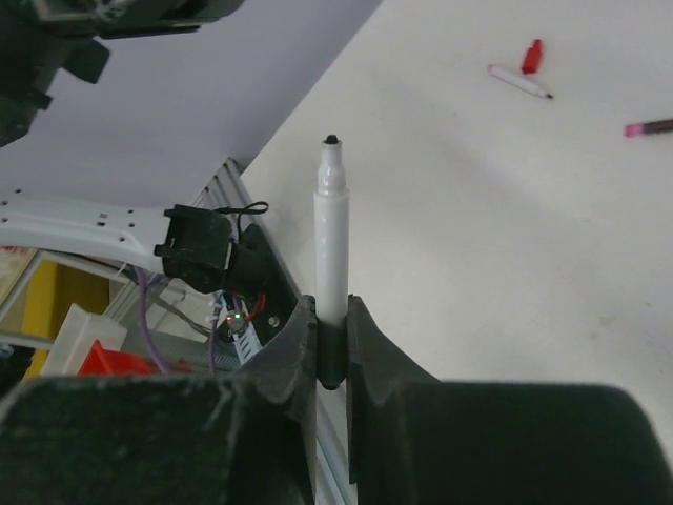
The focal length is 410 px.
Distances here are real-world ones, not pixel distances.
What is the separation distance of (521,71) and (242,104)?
0.480 metres

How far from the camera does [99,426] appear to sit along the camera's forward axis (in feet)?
0.104

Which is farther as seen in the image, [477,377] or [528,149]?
[528,149]

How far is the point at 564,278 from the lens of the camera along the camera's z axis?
1.038 feet

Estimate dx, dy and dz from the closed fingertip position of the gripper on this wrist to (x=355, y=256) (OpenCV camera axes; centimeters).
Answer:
(2.2, -1.7, 31.8)

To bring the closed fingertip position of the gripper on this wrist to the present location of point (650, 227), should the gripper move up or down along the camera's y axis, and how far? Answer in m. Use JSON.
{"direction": "up", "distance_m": 0.037}

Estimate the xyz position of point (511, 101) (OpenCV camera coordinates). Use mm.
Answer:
(175, -155, 409)

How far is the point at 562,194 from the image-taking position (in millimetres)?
342

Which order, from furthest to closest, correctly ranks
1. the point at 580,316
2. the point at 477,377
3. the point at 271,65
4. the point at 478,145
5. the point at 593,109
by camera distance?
the point at 271,65 → the point at 478,145 → the point at 593,109 → the point at 477,377 → the point at 580,316

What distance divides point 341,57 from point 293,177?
0.218 m

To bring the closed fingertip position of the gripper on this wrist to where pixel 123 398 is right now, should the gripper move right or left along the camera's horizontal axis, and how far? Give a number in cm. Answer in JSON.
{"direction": "left", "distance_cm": 1.6}

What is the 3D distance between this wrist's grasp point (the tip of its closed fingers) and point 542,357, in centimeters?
22.8

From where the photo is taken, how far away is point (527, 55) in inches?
15.93

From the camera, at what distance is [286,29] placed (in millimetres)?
678

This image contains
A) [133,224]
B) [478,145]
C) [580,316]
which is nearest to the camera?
[580,316]

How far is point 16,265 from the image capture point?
73.98 inches

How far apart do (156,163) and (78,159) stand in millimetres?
119

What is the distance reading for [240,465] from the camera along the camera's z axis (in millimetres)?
32

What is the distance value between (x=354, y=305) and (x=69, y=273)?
10.858ft

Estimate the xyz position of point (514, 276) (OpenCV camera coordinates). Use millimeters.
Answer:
(148, 18, 342)

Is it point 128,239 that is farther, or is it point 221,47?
point 221,47

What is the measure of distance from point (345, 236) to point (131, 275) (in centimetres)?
78.6

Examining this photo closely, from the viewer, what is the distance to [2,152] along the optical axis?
613 millimetres

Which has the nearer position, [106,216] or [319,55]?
[106,216]

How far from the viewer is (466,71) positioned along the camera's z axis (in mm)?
466

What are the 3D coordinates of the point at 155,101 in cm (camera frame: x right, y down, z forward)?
(-29.8, -25.1, 66.2)

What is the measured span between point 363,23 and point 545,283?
0.596m
